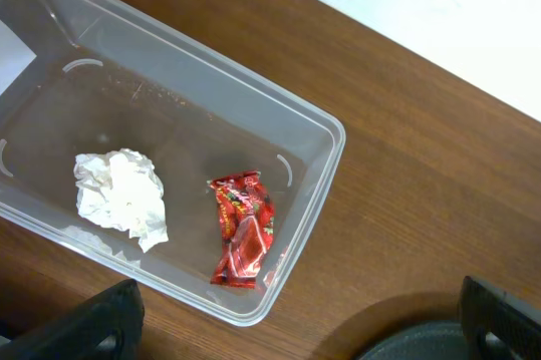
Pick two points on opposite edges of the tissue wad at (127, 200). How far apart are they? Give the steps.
Real size ≈ 8.2 cm
Edges: (76, 206), (161, 197)
Apparent size = √((161 − 76)² + (206 − 197)²) = 85 px
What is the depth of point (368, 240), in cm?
37.1
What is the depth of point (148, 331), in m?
0.303
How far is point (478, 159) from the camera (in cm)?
43.0
